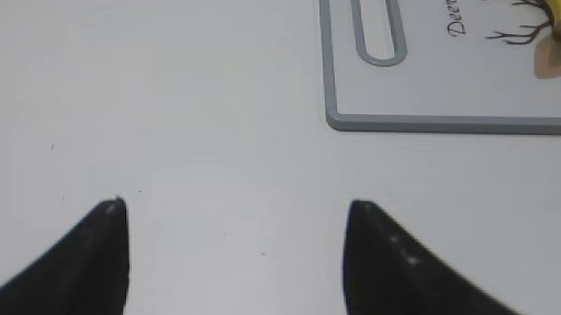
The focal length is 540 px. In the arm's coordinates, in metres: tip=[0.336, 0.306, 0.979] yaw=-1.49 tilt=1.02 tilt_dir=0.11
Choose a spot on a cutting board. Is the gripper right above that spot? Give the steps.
Cutting board: at (343, 47)
Where the gripper would land: below the image
Offset right in the image ≈ 0.087 m
Offset up in the image ≈ 0.271 m
Image right, in the arm's axes = (cos(yaw), sin(yaw)) = (cos(-1.49), sin(-1.49)) = (0.081, -0.997)
Image up, in the arm's axes = (-sin(yaw), cos(yaw)) = (0.997, 0.081)
Move = offset right × image right + offset up × image up = 0.087 × (0.081, -0.997) + 0.271 × (0.997, 0.081) = (0.277, -0.065) m
New position = tip + move = (0.336, 0.306) + (0.277, -0.065) = (0.613, 0.241) m
Distance to move = √(0.277² + (-0.065)²) = 0.285 m
Lined up (within 0.02 m)? 0.285 ≥ 0.02, so no
